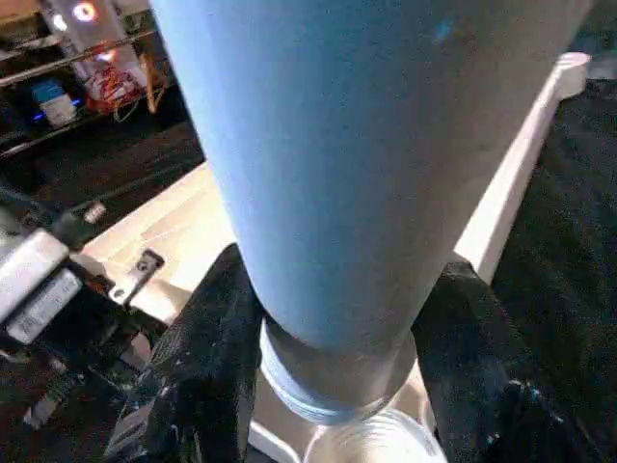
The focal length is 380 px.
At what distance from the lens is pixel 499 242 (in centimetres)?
26.3

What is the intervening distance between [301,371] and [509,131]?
75 millimetres

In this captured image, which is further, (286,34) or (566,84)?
(566,84)

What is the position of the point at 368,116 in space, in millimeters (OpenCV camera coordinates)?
(6, -13, 40)

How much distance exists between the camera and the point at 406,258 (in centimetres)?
6.0

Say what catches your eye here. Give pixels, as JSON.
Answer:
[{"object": "round corner socket", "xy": [375, 439]}]

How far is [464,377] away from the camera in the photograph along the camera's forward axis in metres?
0.073

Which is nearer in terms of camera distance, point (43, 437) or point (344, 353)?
point (344, 353)

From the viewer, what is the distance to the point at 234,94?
4.2 cm

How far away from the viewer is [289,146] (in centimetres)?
4.4

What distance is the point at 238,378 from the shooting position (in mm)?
68

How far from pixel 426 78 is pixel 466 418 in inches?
2.44

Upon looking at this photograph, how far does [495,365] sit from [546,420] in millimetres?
10

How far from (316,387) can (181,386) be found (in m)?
0.052

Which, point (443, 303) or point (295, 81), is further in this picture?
point (443, 303)

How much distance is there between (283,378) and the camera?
0.106 meters

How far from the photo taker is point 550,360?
19.6 centimetres

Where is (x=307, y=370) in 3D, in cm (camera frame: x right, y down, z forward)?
(-0.1, 3.4, 9.7)
